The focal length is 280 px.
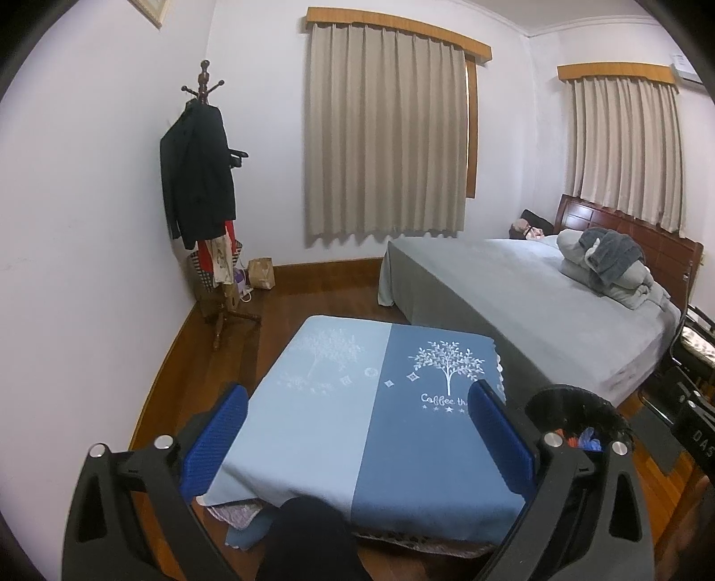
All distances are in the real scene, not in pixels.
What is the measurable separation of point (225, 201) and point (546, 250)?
2.502 meters

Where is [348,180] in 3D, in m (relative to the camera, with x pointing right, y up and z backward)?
(-0.078, 1.046, -2.152)

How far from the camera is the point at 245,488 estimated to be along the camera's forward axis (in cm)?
42.4

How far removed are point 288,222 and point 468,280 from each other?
1629 mm

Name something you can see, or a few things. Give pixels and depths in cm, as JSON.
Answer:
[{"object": "table", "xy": [312, 429], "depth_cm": 50.6}, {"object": "bin", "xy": [575, 402], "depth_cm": 51.9}]

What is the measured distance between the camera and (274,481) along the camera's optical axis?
398 mm

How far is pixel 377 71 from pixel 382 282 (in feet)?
6.176

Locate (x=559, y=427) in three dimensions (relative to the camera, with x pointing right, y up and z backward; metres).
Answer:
(0.531, -0.324, -0.521)

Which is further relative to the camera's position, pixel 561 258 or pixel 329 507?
pixel 561 258

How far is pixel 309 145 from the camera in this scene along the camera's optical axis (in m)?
1.969

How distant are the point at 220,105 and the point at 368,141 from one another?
133.4cm

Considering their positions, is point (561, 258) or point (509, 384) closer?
point (509, 384)

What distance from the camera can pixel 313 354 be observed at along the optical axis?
28.68 inches

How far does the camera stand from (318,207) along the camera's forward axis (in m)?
2.214

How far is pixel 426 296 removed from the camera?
5.119 feet

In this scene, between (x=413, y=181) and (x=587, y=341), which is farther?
(x=413, y=181)

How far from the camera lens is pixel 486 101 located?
2091 millimetres

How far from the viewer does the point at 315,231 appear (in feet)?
7.529
